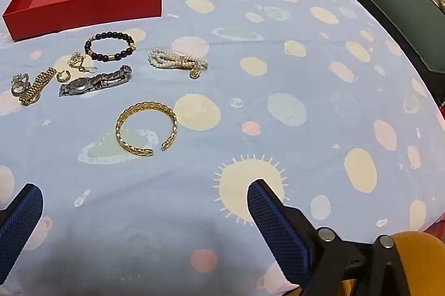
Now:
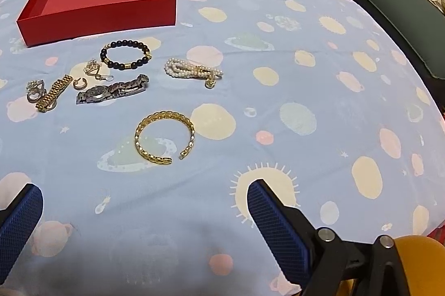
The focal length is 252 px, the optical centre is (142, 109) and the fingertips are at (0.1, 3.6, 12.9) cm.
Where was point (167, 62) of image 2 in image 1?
[151, 53]
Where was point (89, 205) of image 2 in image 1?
[69, 198]
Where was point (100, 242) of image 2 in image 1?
[80, 236]
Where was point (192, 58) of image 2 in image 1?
[177, 48]
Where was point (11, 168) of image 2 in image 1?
out of view
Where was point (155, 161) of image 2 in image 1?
[136, 153]
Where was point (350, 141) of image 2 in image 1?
[343, 134]
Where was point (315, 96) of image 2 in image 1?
[305, 87]
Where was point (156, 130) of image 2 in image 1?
[137, 121]
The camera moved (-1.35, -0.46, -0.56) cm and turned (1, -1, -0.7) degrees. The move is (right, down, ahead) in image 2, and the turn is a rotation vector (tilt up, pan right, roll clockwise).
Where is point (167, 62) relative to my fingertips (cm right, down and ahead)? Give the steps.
Same point in image 1: (151, 53)
Lens distortion: small
Without the rotation = (151, 53) rotated by (-1, 1, 0.7) degrees = (156, 58)
Shift in x = 156 - 167 = -11 px
Pixels from centre = 156 - 142 = 14 px
Depth = (focal length * move right - pixels from centre * move ahead) / shift = (252 * (-1.35) - 14 * (-0.56)) / (-11) = (-340.2 - (-7.84)) / (-11) = -332.36 / (-11) = 30.2 cm
Right of the camera = (x - centre x) * depth / focal length = (167 - 142) * 30.2 / 252 = 3.0 cm
Down from the camera = (y - centre y) * depth / focal length = (62 - 109) * 30.2 / 252 = -5.6 cm
From the fingertips = (right, down, depth) - fingertips = (3.0, -5.6, 30.2) - (0.1, 3.6, 12.9) = (2.9, -9.2, 17.3) cm
If I closed now, would that point be between the fingertips? no
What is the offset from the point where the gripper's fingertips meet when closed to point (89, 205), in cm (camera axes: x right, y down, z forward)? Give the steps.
Same point in image 1: (69, 198)
Lens distortion: too large to triangulate
Depth ~ 20.4 cm
Right of the camera ~ -4.6 cm
Down from the camera ~ 8.3 cm
From the fingertips = (right, down, depth) - fingertips = (-4.6, 8.3, 20.4) - (0.1, 3.6, 12.9) = (-4.7, 4.7, 7.5) cm
If I closed now, would that point be between the fingertips? no
